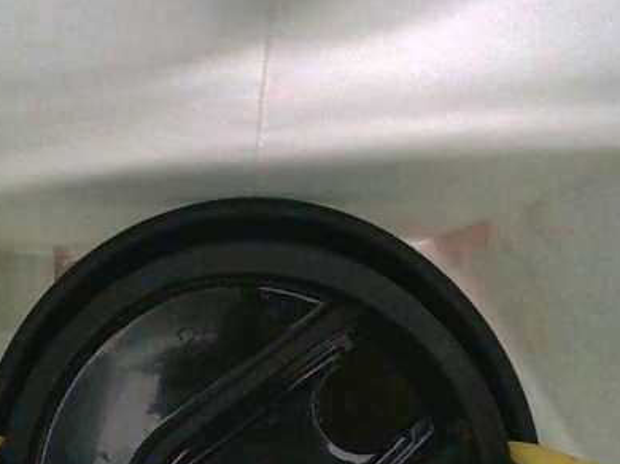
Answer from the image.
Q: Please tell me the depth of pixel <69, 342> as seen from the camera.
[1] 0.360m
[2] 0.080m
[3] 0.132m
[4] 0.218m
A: 2
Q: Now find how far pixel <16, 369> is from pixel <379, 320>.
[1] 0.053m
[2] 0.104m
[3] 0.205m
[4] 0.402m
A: 1
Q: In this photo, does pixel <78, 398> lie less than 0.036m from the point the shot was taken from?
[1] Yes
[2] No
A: 2
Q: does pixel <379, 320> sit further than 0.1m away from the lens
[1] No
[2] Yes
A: 1
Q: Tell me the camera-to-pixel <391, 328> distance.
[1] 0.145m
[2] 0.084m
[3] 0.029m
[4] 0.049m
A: 2
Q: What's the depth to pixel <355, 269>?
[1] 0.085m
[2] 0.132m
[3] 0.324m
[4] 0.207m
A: 1
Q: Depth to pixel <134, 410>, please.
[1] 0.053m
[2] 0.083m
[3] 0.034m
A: 2
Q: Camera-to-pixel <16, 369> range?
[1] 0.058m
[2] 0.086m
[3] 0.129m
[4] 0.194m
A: 2
